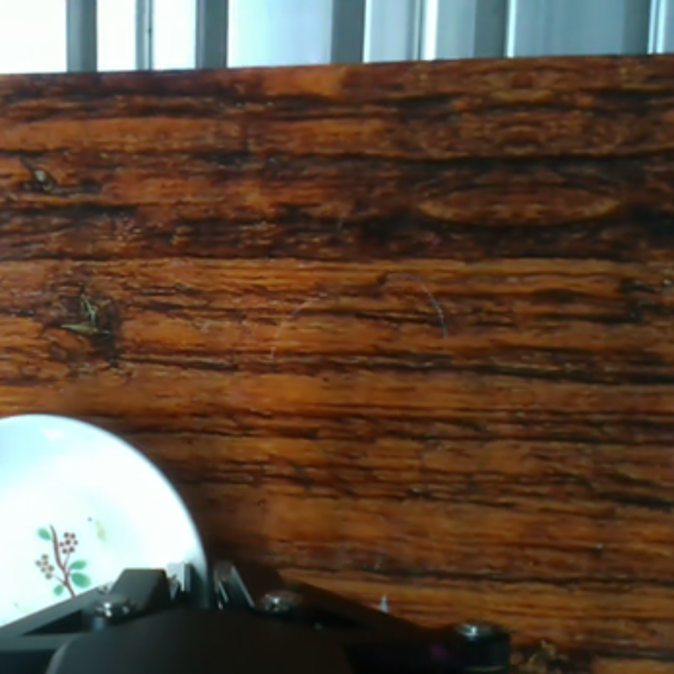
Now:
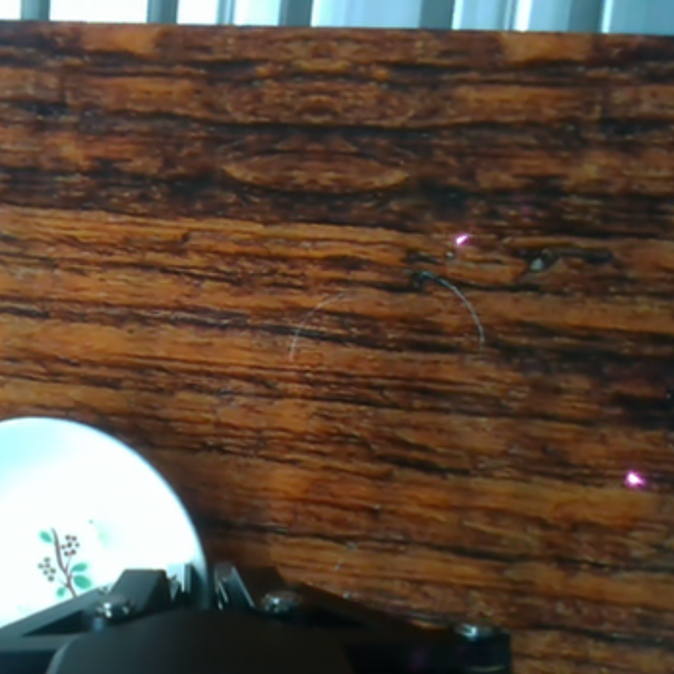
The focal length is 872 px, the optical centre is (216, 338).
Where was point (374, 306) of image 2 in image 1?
[589, 340]
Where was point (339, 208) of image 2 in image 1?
[547, 240]
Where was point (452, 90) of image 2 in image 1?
[661, 114]
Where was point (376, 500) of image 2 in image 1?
[598, 540]
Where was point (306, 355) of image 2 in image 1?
[517, 394]
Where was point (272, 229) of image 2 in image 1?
[475, 266]
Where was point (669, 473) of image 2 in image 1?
out of view
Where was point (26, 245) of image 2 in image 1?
[211, 297]
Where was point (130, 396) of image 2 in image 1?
[328, 445]
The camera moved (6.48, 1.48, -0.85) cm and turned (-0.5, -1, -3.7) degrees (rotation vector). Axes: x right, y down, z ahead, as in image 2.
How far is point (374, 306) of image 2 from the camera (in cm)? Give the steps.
In image 1: (589, 340)
Lens distortion: small
With the camera's turn undone = (589, 340) rotated by (0.5, 1, 3.7) degrees = (606, 357)
Parallax in x = 606 - 374 = 232 px
Pixels from centre = 606 - 216 = 390 px
Depth = (focal length * move right - pixels from centre * move ahead) / parallax = (872 * 6.48 - 390 * (-0.85)) / 232 = (5650.56 - (-331.5)) / 232 = 5982.06 / 232 = 25.8 cm
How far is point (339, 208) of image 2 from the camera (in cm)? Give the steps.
In image 1: (547, 240)
Lens distortion: small
With the camera's turn undone = (547, 240) rotated by (0.5, 1, 3.7) degrees = (571, 254)
Parallax in x = 571 - 339 = 232 px
Pixels from centre = 571 - 216 = 355 px
Depth = (focal length * move right - pixels from centre * move ahead) / parallax = (872 * 6.48 - 355 * (-0.85)) / 232 = (5650.56 - (-301.75)) / 232 = 5952.31 / 232 = 25.7 cm
